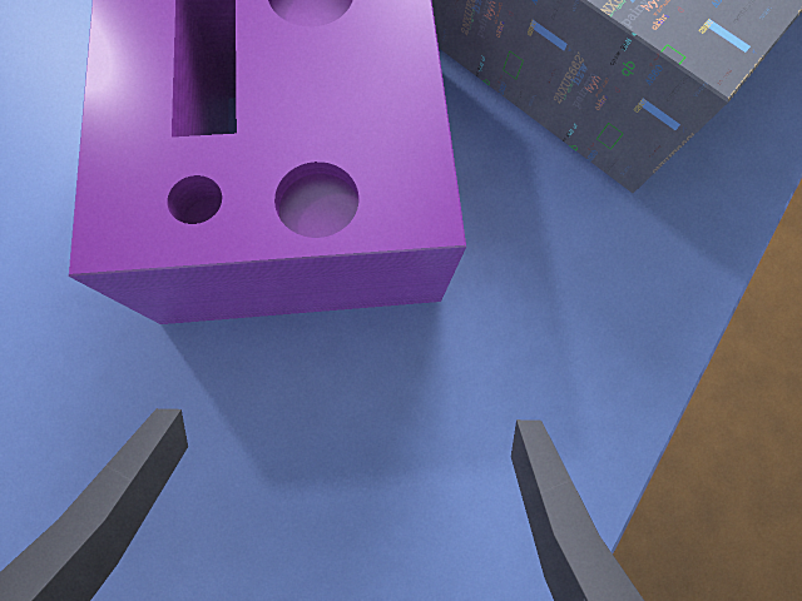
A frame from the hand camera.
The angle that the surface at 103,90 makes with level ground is 0°.
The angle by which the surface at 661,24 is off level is 0°.
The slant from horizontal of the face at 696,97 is 90°.
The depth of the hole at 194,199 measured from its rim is 0.6 inches.
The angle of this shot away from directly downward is 16°.
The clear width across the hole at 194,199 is 0.6 inches.
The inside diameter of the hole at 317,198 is 1.0 inches.
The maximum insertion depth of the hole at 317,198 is 0.3 inches.
